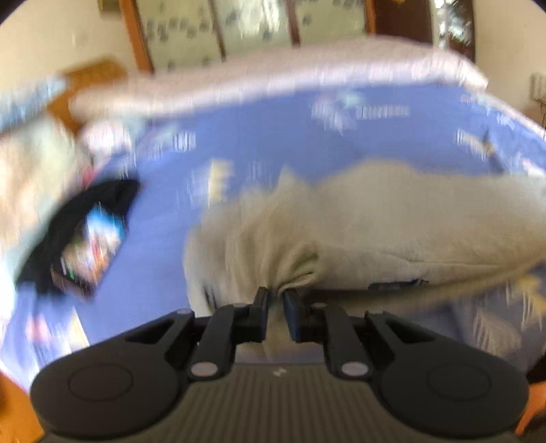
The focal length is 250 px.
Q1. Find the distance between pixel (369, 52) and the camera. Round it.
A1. Approximately 93 centimeters.

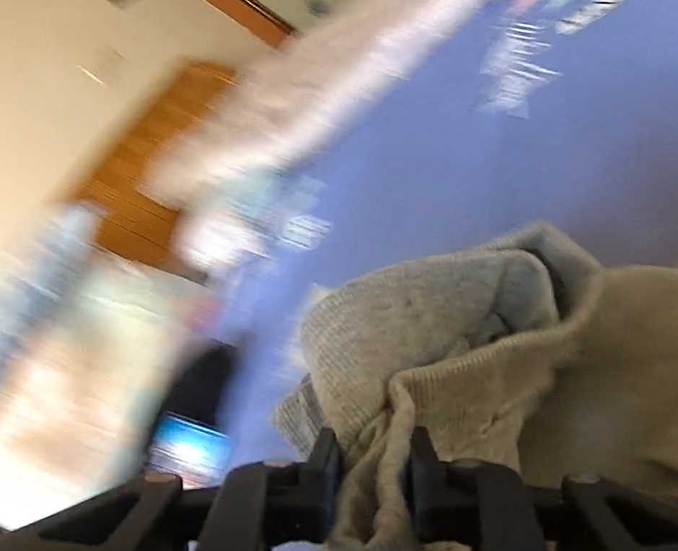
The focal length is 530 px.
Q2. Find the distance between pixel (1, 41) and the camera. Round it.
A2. Approximately 150 centimeters.

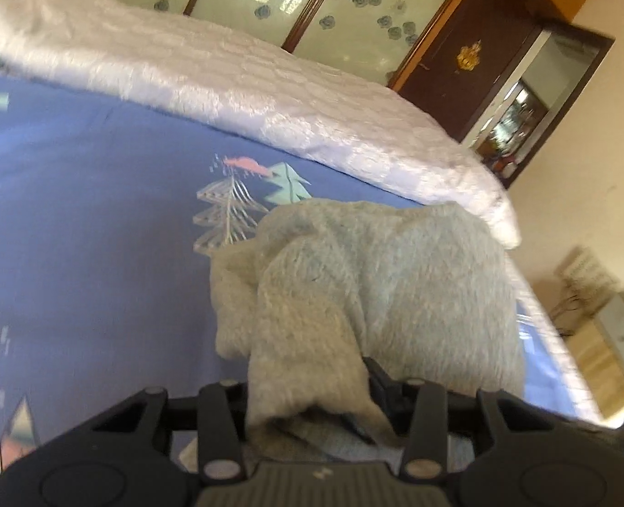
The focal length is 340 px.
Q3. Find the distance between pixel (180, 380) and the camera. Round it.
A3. Approximately 24 centimeters.

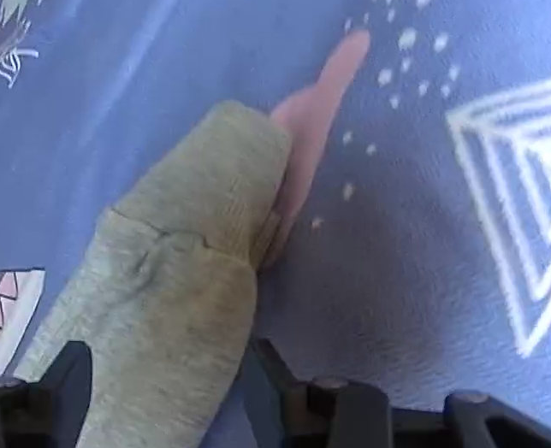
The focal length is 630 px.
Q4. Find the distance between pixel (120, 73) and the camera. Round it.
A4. Approximately 38 centimeters.

